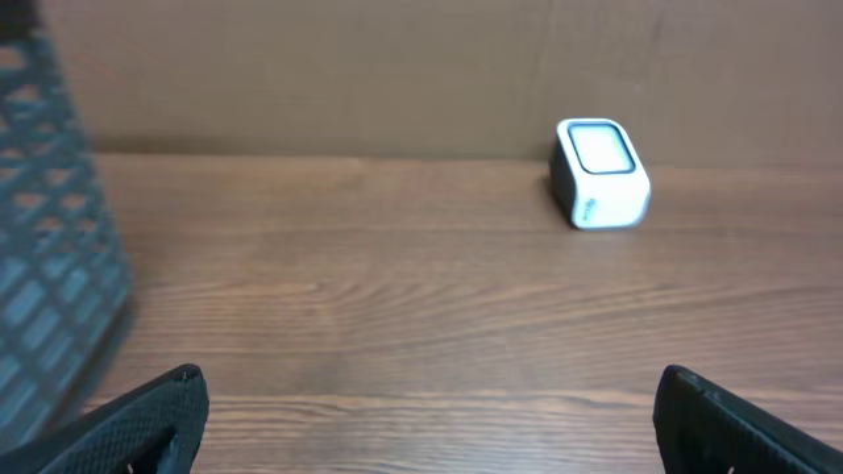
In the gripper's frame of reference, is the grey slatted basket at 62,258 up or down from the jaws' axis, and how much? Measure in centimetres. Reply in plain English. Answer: The up/down move of the end effector in its own frame that lines it up with the grey slatted basket at 62,258 is 6.1 centimetres down.
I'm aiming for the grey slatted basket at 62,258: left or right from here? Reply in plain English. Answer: Measured against the claw, the grey slatted basket at 62,258 lies left.
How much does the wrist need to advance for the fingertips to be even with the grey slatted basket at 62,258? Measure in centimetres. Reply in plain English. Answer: The gripper's remaining advance to be level with the grey slatted basket at 62,258 is 17.1 centimetres.
